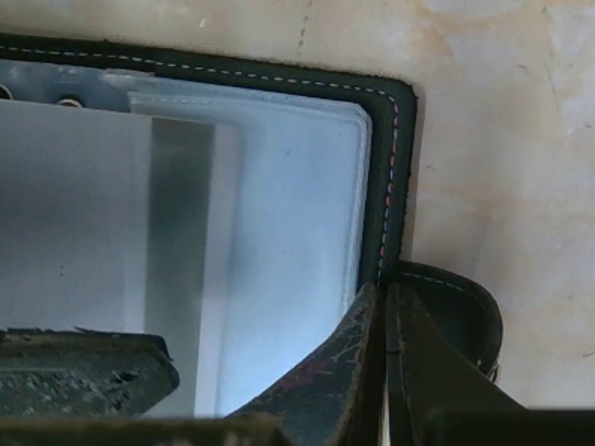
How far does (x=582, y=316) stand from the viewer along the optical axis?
140 mm

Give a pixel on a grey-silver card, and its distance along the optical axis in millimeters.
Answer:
[56, 216], 153 millimeters

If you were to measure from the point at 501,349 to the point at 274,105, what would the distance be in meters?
0.077

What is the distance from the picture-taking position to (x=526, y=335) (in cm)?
14.6

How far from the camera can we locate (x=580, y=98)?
124 mm

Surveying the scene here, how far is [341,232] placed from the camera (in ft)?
0.477

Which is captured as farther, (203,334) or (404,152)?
(203,334)

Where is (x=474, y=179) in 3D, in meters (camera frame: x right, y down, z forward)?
(0.038, -0.009, 0.137)

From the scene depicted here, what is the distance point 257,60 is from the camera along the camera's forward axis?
0.142 metres

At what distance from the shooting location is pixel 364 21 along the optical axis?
13.3cm

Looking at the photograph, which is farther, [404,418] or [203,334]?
[203,334]

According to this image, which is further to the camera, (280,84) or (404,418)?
(280,84)

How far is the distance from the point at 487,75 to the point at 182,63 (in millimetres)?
67

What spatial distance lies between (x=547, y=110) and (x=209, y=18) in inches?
2.94

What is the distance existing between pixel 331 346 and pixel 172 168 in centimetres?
6.3

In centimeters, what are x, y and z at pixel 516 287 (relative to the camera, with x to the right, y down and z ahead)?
(5.0, 1.5, 14.3)

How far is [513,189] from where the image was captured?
0.444 feet

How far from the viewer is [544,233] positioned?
0.137 m
